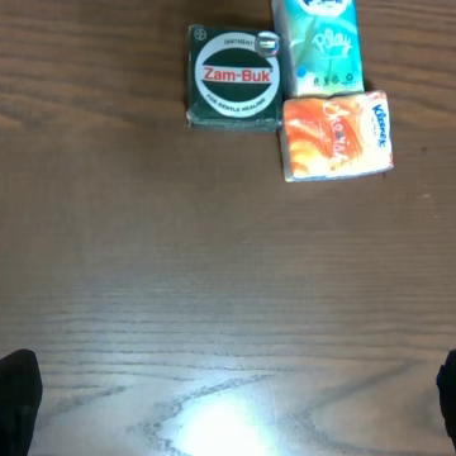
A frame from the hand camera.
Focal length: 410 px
Question: Would you say the green Zam-Buk tin at x=232, y=74 is wider than 0.04 meters?
Answer: Yes.

Question: Someone wants to drag the teal tissue pack to the green Zam-Buk tin at x=232, y=74. Do they drag it right or left in the picture?
Answer: Left.

